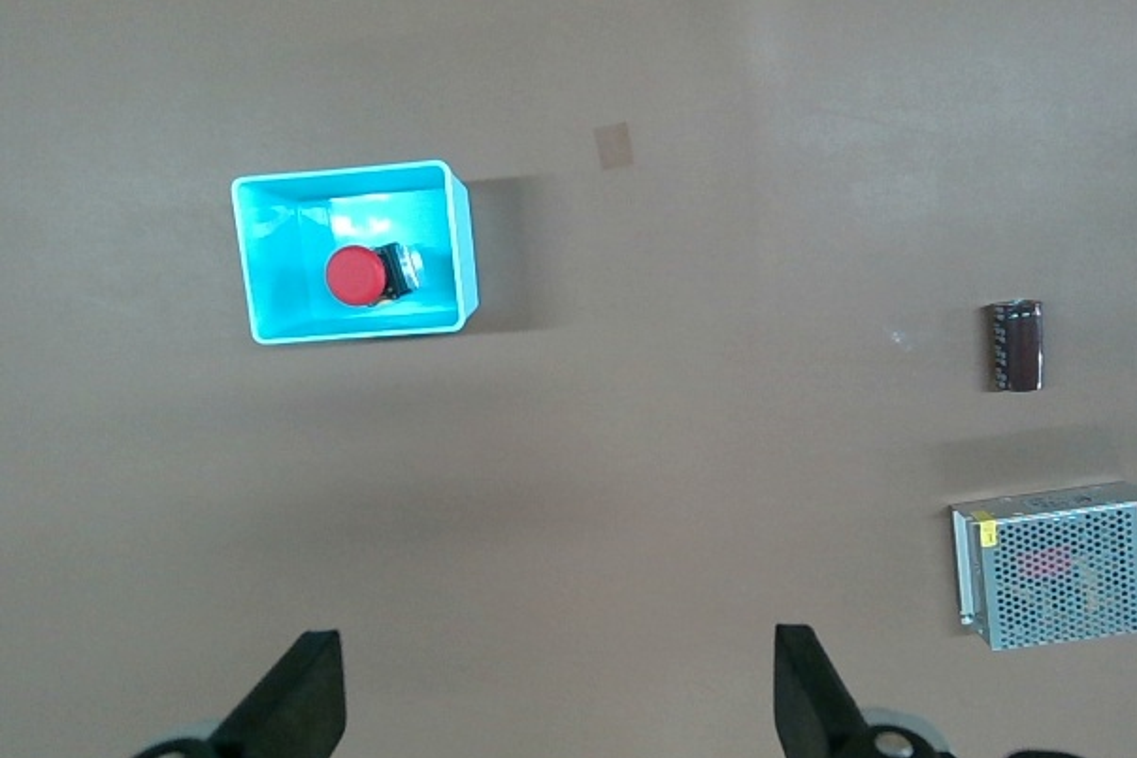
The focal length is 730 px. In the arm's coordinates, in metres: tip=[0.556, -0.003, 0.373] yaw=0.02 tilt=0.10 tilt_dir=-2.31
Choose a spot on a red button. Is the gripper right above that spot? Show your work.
Red button: at (353, 266)
Where the gripper would land: (632, 368)
Offset right in the picture ≈ -0.173 m
Offset up in the picture ≈ 0.079 m
Picture right, in the arm's axes = (cos(yaw), sin(yaw)) = (cos(0.02), sin(0.02)) = (1.000, 0.020)
Picture up, in the arm's axes = (-sin(yaw), cos(yaw)) = (-0.020, 1.000)
Move = offset right × picture right + offset up × picture up = -0.173 × (1.000, 0.020) + 0.079 × (-0.020, 1.000) = (-0.175, 0.076) m
Target = tip + move = (0.556, -0.003) + (-0.175, 0.076) = (0.381, 0.073) m
Distance to move = √((-0.175)² + 0.076²) = 0.191 m
Lined up (within 0.02 m)? 0.191 ≥ 0.02, so no
